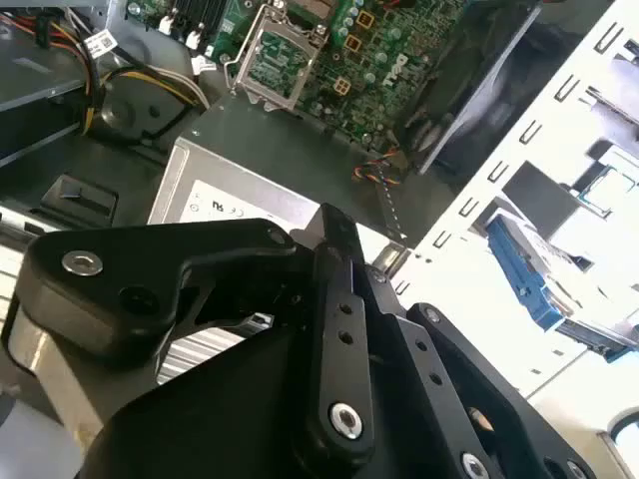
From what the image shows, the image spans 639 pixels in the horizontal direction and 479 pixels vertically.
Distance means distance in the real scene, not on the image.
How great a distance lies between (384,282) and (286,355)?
50mm

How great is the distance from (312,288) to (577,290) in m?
0.296

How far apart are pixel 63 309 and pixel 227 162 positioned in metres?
0.150

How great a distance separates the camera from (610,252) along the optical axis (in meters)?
0.421

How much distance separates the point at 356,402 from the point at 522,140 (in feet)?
0.536

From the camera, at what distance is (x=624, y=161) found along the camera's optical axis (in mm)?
350

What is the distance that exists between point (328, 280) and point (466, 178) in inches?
5.10

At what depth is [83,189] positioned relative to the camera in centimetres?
21.8

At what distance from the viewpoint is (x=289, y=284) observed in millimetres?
110

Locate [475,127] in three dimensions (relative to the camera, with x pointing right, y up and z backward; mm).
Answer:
(78, 56, -196)

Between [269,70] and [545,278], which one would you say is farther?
[269,70]

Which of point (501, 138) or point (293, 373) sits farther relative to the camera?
point (501, 138)

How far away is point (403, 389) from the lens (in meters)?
0.080

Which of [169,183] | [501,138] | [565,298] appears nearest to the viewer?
[501,138]

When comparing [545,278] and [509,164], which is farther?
[545,278]

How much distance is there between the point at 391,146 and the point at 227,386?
296 mm

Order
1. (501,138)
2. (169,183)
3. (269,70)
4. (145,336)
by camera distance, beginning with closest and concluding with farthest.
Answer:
(145,336) → (501,138) → (169,183) → (269,70)

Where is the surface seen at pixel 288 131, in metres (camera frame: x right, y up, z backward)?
(-0.023, 0.080, -0.295)

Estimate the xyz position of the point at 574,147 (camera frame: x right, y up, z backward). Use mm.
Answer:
(230, 83, -352)

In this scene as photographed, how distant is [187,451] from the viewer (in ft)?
0.178

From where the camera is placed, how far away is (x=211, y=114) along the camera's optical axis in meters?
0.244

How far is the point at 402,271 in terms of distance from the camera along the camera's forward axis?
0.732 feet

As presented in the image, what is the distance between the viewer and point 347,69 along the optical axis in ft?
1.023
